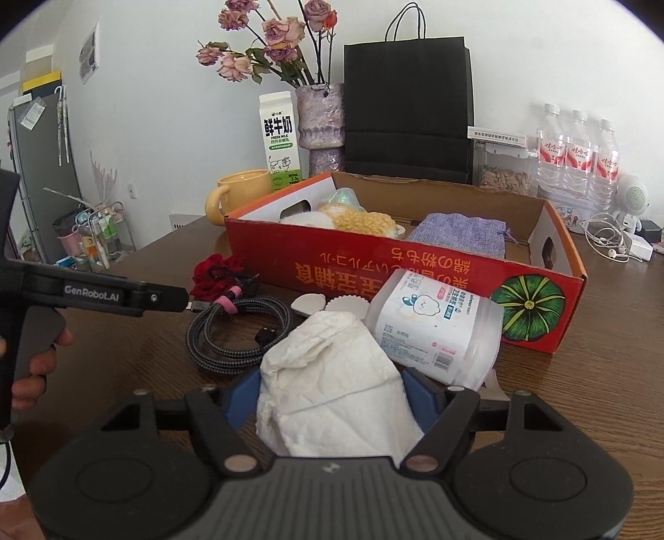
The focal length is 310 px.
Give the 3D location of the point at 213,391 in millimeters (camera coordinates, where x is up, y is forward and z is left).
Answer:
(-30, 93, 39)

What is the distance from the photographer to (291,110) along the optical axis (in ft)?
1.826

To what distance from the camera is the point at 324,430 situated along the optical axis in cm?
11.1

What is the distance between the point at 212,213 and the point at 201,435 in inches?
17.44

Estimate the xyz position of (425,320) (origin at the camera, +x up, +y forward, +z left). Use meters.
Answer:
(-0.011, 0.171, -0.053)

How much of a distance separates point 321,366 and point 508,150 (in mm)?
485

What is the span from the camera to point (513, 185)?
447 mm

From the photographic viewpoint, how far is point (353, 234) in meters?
0.230

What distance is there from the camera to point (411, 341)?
17.4cm

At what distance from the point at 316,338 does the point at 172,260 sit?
0.347 meters

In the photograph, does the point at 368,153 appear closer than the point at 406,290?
No

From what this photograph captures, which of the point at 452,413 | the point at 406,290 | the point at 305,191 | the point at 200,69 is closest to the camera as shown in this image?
the point at 452,413

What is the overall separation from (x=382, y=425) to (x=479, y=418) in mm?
42

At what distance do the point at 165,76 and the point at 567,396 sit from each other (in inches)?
55.46

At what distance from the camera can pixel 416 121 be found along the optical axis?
1.588 feet

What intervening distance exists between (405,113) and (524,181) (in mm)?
249

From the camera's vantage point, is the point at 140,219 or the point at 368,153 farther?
the point at 140,219

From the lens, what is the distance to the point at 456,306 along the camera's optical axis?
0.180 meters

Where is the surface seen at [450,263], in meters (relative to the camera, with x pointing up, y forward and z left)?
(0.026, 0.203, -0.081)

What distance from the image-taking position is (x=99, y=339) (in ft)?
0.839

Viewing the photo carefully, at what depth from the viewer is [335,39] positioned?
0.535 meters

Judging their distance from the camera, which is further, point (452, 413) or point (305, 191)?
point (305, 191)

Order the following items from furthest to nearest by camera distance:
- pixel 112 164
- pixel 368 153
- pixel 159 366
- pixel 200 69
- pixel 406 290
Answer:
pixel 112 164 > pixel 200 69 > pixel 368 153 > pixel 159 366 > pixel 406 290
